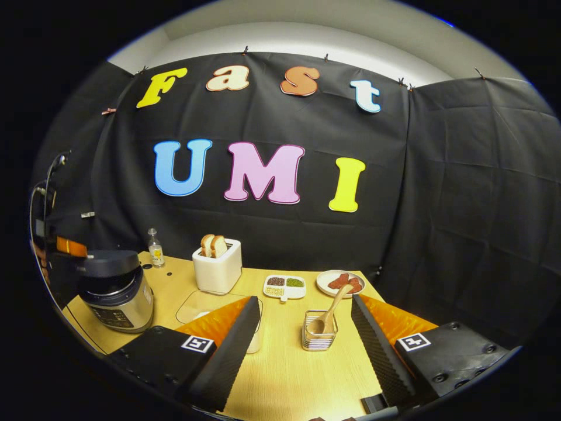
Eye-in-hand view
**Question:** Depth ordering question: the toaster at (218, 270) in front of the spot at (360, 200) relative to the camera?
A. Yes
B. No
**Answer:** A. Yes

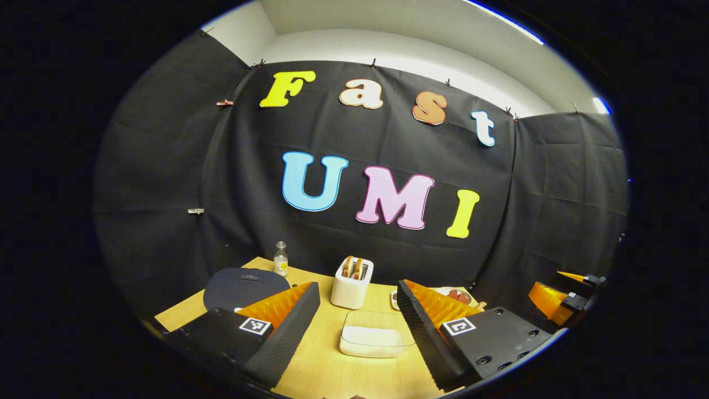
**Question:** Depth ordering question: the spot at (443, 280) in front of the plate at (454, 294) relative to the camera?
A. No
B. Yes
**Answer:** A. No

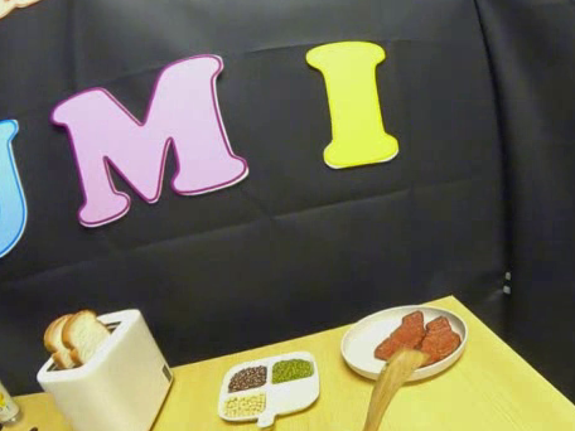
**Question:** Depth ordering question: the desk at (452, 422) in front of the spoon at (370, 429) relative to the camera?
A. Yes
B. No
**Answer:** B. No

